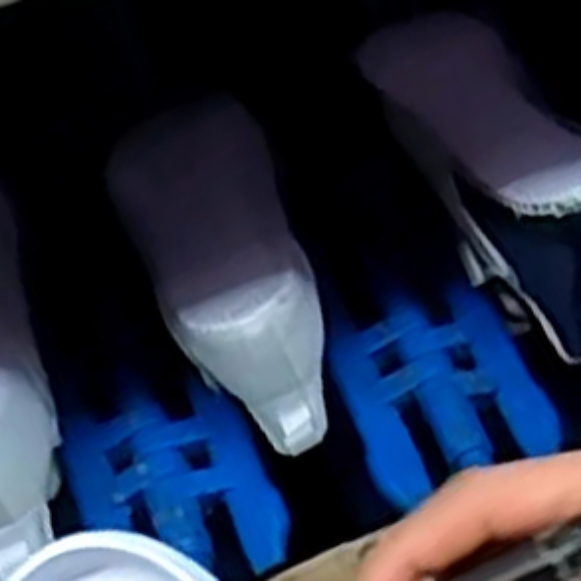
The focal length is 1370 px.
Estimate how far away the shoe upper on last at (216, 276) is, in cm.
66.4
